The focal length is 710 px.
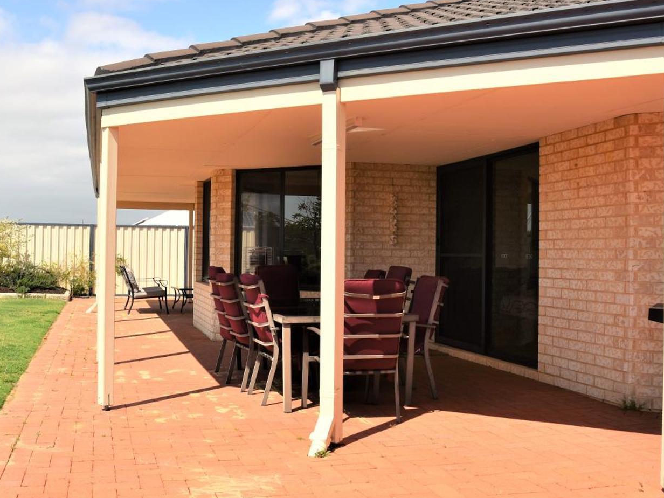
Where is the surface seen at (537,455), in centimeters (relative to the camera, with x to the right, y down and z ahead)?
(132, 133, 467)

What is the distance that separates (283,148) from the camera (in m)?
7.91

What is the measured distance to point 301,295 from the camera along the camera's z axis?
8.93 metres

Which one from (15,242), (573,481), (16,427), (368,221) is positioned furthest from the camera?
(15,242)

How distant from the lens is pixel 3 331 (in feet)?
33.7

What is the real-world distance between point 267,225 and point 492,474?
19.7 ft

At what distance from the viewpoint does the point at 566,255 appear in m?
6.94

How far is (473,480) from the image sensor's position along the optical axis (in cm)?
414

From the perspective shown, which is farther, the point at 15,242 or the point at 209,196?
the point at 15,242

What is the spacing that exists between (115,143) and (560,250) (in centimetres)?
433

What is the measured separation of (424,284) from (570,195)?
5.42 feet

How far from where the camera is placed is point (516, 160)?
796 cm

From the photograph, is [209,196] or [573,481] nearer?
[573,481]

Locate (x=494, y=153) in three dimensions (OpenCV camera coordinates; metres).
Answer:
(1.88, -1.11, 8.26)

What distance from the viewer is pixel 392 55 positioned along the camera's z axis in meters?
4.59

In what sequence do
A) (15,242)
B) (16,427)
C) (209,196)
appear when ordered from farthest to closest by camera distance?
(15,242), (209,196), (16,427)

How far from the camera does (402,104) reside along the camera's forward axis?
526cm

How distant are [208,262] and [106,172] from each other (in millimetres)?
5747

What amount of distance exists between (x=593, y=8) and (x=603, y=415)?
336cm

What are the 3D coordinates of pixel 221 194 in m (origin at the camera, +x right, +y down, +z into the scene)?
(-1.61, -0.80, 10.17)

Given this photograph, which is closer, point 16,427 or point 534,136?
point 16,427

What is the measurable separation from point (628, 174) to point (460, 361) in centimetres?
341

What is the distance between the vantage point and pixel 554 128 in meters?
6.67
